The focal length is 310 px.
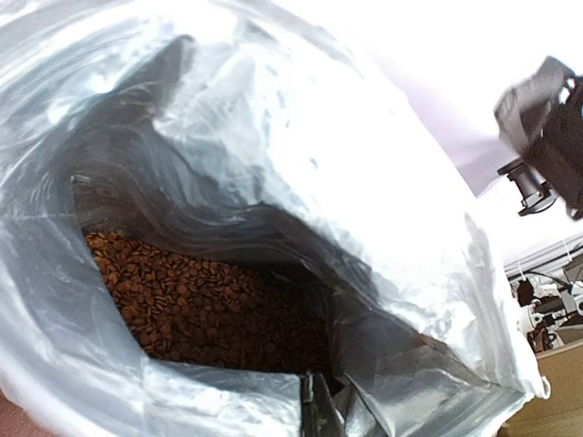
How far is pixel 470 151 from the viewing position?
0.494 meters

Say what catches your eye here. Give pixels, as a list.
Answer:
- bag [363,155]

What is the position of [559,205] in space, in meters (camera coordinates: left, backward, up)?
(-0.504, -0.447, 0.044)

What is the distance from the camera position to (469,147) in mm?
487

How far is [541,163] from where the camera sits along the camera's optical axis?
143 mm

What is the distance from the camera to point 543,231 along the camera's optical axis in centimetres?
49.5

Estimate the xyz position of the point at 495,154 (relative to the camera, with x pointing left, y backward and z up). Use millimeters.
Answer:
(-366, -485, 138)

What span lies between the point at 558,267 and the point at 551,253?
0.121ft

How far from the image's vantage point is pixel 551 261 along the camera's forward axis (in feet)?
1.601

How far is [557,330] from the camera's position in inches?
112.18

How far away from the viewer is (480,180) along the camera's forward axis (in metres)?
0.541

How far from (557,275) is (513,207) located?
265mm

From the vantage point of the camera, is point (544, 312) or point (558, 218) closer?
point (558, 218)

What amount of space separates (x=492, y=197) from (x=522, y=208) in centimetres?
6.0

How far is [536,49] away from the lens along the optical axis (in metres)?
0.320

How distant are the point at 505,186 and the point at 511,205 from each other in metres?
0.033
